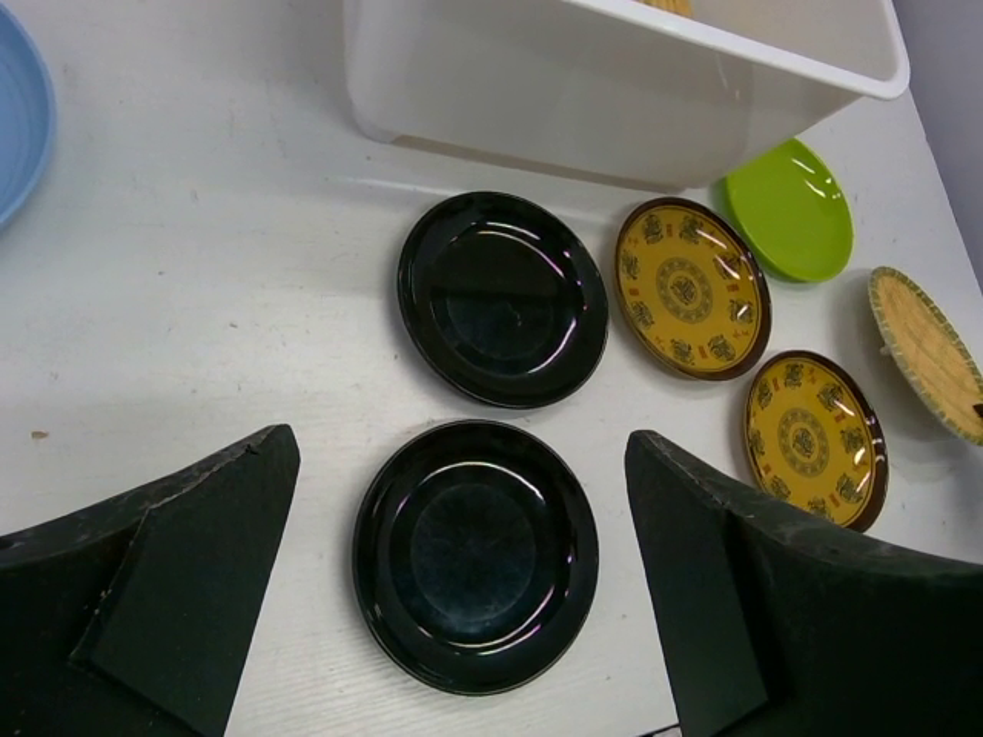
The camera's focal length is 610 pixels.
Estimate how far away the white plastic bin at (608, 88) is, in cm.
36.4
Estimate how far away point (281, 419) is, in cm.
33.4
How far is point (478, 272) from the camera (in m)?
0.399
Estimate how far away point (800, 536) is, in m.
0.079
